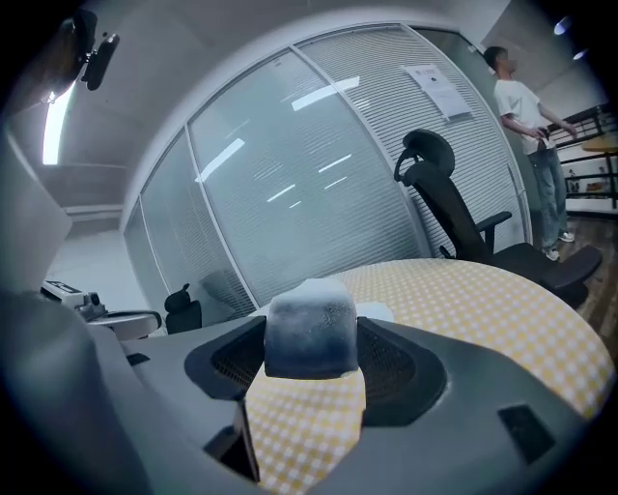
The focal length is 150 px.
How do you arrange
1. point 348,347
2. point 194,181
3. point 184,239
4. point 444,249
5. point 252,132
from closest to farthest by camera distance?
point 348,347 < point 444,249 < point 252,132 < point 194,181 < point 184,239

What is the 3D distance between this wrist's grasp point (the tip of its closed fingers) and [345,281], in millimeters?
466

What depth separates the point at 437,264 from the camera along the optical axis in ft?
1.04

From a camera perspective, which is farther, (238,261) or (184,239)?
(184,239)

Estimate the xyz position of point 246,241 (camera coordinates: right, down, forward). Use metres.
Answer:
(-0.399, -0.030, 0.879)

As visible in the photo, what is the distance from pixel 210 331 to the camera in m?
0.06

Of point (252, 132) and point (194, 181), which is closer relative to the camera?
point (252, 132)

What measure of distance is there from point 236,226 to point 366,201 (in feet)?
2.60

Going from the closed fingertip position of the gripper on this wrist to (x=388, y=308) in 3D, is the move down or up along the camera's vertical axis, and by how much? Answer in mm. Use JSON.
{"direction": "down", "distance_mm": 78}

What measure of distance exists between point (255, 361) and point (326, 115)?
1.01 m

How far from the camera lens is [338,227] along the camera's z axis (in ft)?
2.49

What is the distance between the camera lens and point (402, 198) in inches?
26.28

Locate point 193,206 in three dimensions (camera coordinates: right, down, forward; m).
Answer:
(-0.900, -0.306, 0.935)

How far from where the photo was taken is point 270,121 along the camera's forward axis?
2.371 ft

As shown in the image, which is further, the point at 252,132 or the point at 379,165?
the point at 252,132

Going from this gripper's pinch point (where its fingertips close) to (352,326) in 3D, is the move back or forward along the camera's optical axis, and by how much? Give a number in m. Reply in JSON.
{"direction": "back", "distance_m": 0.019}

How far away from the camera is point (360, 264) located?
2.508 ft

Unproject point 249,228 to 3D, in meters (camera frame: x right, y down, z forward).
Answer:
(-0.373, -0.107, 0.861)

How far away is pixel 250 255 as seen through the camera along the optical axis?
2.923ft

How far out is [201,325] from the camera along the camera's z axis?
72.3 centimetres

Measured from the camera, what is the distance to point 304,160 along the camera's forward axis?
73.1 cm

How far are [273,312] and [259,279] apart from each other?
887 mm

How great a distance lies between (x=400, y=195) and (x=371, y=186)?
16.2 centimetres

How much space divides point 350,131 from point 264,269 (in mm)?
942

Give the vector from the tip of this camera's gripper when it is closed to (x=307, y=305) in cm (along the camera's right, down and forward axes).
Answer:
(0.5, -1.2, -1.2)

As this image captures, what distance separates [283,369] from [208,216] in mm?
1145

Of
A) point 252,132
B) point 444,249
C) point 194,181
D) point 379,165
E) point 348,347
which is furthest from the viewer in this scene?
point 194,181
